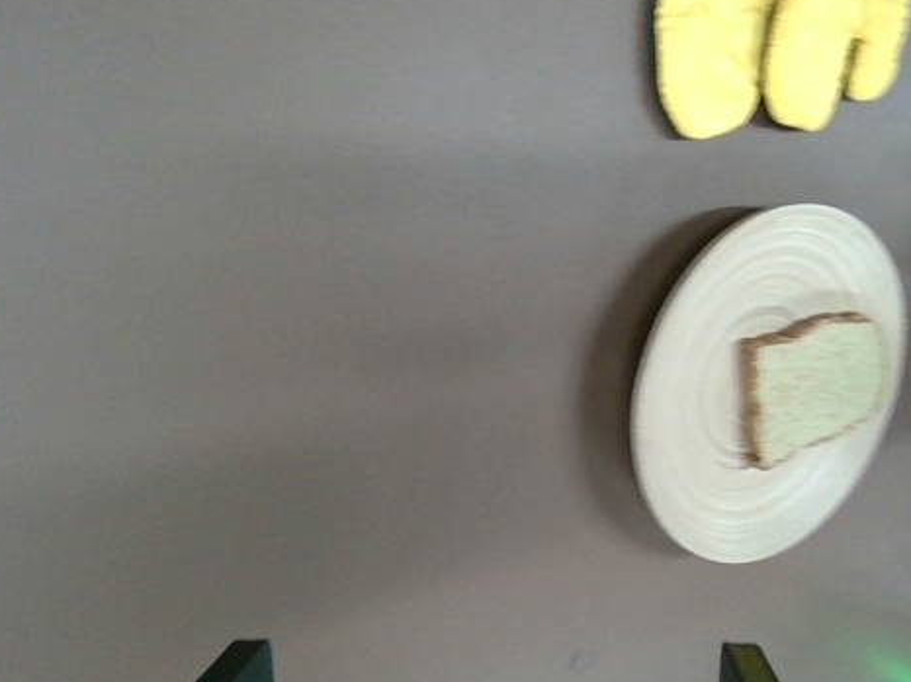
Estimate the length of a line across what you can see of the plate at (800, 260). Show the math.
True span ≈ 29.2 cm
Opposite edges: (709, 557), (825, 208)
Apparent span = sqrt((825 - 709)^2 + (557 - 208)^2) = 368 px
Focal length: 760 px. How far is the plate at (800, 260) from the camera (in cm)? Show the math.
Distance = focal length * true span / apparent span = 760 * 29.2 / 368 = 60.3 cm
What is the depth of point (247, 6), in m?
0.385
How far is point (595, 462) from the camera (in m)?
0.588
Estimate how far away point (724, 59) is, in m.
0.528
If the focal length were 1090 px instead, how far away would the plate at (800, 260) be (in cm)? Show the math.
Distance = focal length * true span / apparent span = 1090 * 29.2 / 368 = 86.5 cm
